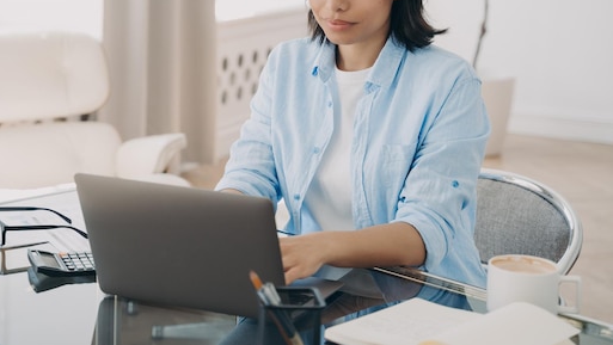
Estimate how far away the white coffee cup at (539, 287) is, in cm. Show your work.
Opposite edges: (486, 282), (580, 286)
True size ≈ 15.8 cm
Size in the image = √((580 − 486)² + (286 − 282)²) = 94 px
Focal length ≈ 1560 px
Depth = focal length × true size ÷ size in the image = 1560 × 15.8 ÷ 94 = 262.2 cm
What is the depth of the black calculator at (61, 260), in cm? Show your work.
Opposite edges: (29, 261), (94, 264)
True size ≈ 12.3 cm
Size in the image = √((94 − 29)² + (264 − 261)²) = 65 px
Depth = focal length × true size ÷ size in the image = 1560 × 12.3 ÷ 65 = 295.2 cm
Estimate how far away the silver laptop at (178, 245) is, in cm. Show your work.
Opposite edges: (86, 233), (281, 260)
True size ≈ 33.4 cm
Size in the image = √((281 − 86)² + (260 − 233)²) = 197 px
Depth = focal length × true size ÷ size in the image = 1560 × 33.4 ÷ 197 = 264.5 cm
